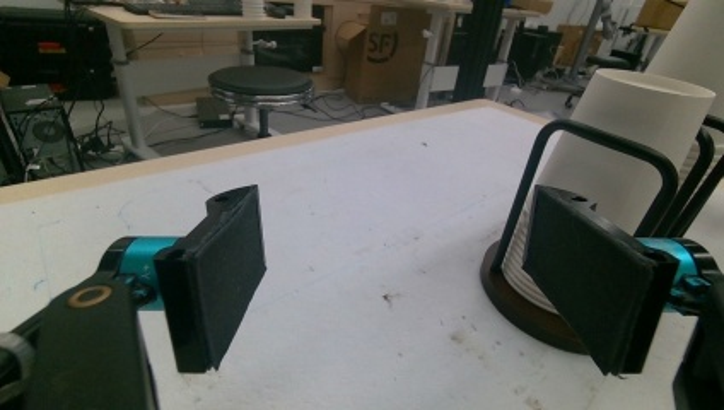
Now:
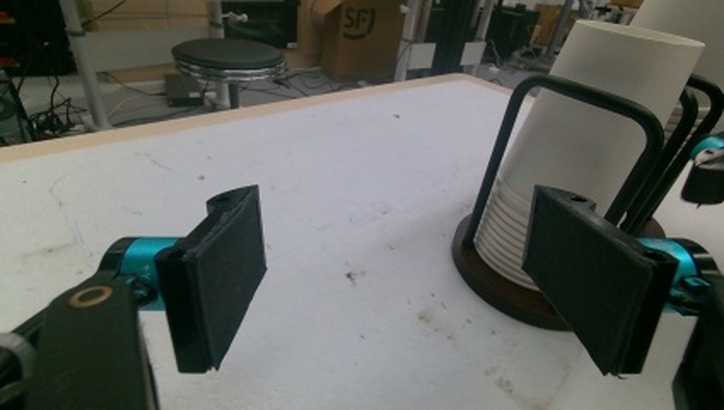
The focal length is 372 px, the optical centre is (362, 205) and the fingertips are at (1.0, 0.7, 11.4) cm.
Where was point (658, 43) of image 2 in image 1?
[672, 95]
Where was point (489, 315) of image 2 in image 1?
[517, 337]
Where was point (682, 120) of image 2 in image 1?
[699, 157]
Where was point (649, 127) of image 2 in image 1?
[664, 169]
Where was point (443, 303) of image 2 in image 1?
[473, 325]
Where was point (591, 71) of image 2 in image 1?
[609, 117]
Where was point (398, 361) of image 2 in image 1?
[434, 378]
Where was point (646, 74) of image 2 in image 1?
[660, 121]
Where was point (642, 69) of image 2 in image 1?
[657, 117]
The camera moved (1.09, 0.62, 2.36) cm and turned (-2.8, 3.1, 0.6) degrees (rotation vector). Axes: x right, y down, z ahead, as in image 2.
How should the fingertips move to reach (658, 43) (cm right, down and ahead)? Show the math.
In image 1: (672, 95)
Lens distortion: small
Corrected for the turn = (672, 95) rotated by (2.8, -3.1, -0.6) degrees = (643, 77)
Parallax in y = 77 - 43 = 34 px
Pixels from centre = 77 - 205 = -128 px
Depth = (focal length * move down - pixels from centre * move ahead) / parallax = (372 * 0.62 - (-128) * 2.36) / 34 = (230.64 - (-302.08)) / 34 = 532.72 / 34 = 15.7 cm
Right of the camera = (x - centre x) * depth / focal length = (658 - 362) * 15.7 / 372 = 12.5 cm
Down from the camera = (y - centre y) * depth / focal length = (43 - 205) * 15.7 / 372 = -6.8 cm
Offset = (right, down, depth) - fingertips = (12.5, -6.8, 15.7) - (1.0, 0.7, 11.4) = (11.5, -7.5, 4.3) cm
Is that point where the fingertips would close? no
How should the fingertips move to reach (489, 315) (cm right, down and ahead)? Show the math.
In image 1: (517, 337)
Lens distortion: small
Corrected for the turn = (517, 337) rotated by (2.8, -3.1, -0.6) degrees = (493, 313)
Parallax in x = 493 - 489 = 4 px, too small to triangulate
Estimated depth ~ 21.7 cm
Right of the camera = (x - centre x) * depth / focal length = (489 - 362) * 21.7 / 372 = 7.4 cm
Down from the camera = (y - centre y) * depth / focal length = (315 - 205) * 21.7 / 372 = 6.4 cm
Offset = (right, down, depth) - fingertips = (7.4, 6.4, 21.7) - (1.0, 0.7, 11.4) = (6.4, 5.7, 10.3) cm
Is that point where the fingertips would close? no
